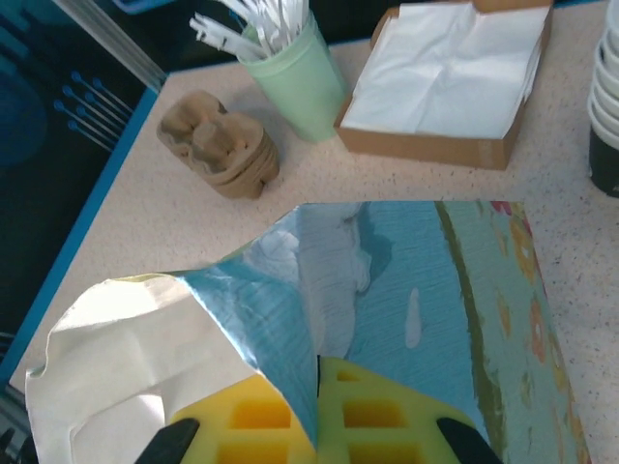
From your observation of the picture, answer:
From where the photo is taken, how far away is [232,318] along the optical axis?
0.063m

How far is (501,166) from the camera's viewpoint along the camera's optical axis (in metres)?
0.416

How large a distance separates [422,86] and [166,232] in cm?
45.7

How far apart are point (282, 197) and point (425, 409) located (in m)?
0.501

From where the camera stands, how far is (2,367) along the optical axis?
28.10 inches

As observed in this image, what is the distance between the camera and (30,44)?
70.7cm

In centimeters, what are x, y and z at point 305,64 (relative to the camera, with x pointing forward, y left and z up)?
(45.9, 0.7, 20.9)

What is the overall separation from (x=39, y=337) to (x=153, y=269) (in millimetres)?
279

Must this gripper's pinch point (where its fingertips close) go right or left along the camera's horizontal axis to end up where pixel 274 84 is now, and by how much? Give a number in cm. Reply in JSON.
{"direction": "left", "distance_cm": 4.8}

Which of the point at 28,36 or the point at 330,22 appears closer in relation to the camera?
the point at 330,22

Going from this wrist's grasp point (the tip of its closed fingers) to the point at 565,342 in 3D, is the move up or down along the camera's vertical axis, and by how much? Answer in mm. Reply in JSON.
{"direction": "down", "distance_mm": 60}

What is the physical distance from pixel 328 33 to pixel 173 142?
1.083ft

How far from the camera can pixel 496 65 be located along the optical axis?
428 millimetres

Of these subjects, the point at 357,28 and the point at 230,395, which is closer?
the point at 230,395

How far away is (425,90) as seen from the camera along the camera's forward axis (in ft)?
1.510

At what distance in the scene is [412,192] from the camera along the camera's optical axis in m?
0.463

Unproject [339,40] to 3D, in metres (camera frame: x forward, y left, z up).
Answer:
(0.659, -0.051, 0.343)

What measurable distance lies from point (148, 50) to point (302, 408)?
0.982 metres

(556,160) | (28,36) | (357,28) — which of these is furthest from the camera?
(28,36)

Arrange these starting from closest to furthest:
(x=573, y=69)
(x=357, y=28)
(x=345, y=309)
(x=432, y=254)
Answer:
(x=345, y=309) < (x=432, y=254) < (x=573, y=69) < (x=357, y=28)

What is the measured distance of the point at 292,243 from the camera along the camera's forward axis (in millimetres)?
81

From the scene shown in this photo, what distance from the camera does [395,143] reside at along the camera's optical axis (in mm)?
463

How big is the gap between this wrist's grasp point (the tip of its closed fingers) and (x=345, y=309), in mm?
20

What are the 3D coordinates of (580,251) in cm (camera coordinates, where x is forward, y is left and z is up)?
(35.5, -25.6, -1.5)

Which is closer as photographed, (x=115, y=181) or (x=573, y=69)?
(x=573, y=69)

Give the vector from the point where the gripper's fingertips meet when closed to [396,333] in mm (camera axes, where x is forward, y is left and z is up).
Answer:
(25, -25, 4)

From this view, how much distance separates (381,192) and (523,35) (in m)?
0.240
